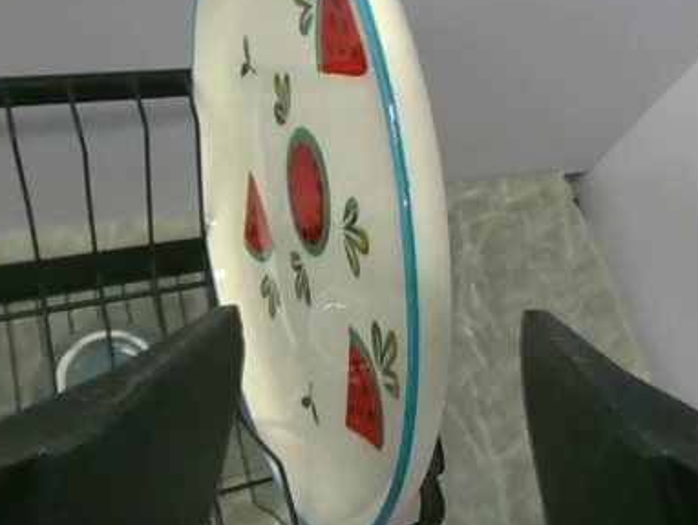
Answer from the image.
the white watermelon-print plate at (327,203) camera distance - 22 centimetres
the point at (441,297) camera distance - 14 centimetres
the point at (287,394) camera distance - 28 centimetres
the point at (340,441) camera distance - 23 centimetres
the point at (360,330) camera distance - 21 centimetres
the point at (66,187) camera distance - 48 centimetres
